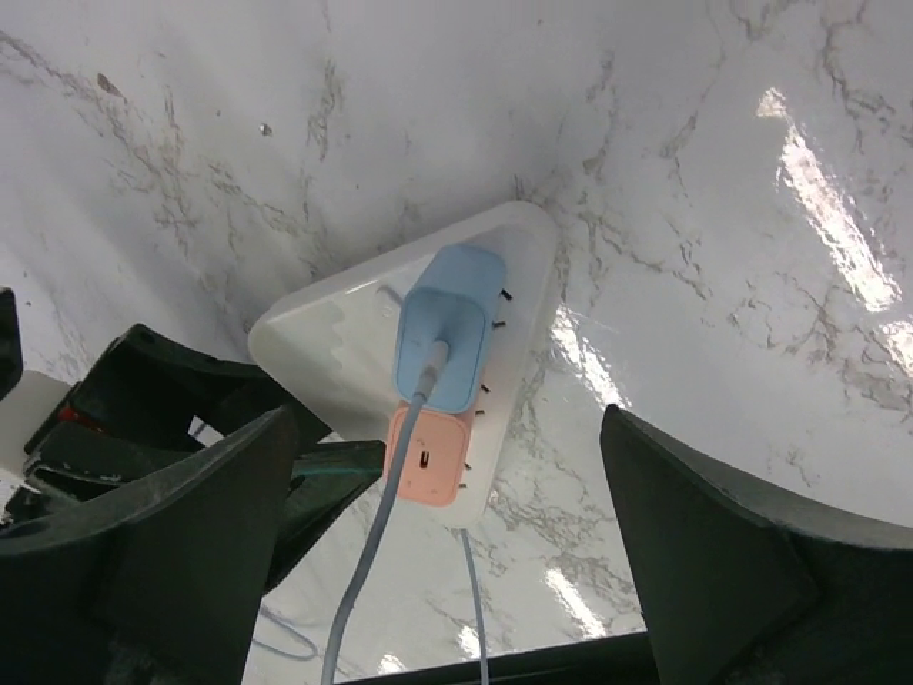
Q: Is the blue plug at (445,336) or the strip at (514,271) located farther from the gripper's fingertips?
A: the strip
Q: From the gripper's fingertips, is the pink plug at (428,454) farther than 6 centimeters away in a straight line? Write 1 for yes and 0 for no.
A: 0
